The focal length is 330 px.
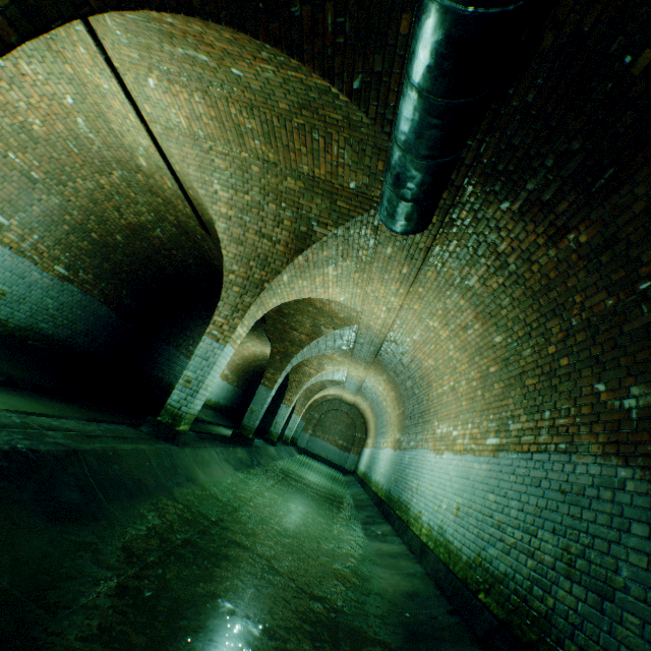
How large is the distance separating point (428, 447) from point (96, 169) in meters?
9.42

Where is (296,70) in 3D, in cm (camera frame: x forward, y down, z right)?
(316, -248, -28)

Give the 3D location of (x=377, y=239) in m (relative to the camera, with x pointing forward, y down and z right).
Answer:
(5.54, -1.46, 0.89)

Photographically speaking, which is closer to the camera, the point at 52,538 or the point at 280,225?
the point at 52,538

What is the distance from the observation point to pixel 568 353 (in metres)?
3.51

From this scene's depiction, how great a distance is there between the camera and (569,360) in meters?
3.49

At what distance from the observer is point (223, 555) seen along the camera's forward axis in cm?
355

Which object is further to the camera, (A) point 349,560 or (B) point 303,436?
(B) point 303,436

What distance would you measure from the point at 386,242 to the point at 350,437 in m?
21.4

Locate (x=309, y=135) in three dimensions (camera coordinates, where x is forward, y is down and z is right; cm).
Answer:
(423, -246, -20)

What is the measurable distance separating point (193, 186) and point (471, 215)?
4.97 m

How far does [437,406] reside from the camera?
25.5ft

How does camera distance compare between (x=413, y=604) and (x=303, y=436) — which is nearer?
(x=413, y=604)

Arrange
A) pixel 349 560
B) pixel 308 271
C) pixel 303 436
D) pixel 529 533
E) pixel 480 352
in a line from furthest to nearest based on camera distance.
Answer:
1. pixel 303 436
2. pixel 308 271
3. pixel 480 352
4. pixel 349 560
5. pixel 529 533

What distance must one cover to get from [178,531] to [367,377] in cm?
1189

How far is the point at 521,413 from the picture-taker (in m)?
4.18

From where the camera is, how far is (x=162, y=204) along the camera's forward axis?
7719mm

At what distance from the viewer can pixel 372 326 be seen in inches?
345

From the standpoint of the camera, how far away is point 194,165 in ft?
18.4

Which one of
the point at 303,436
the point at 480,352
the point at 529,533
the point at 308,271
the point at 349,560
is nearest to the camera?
the point at 529,533

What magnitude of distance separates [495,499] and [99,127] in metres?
8.64

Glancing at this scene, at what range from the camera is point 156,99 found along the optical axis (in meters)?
4.79

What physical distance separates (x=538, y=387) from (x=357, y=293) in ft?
14.2
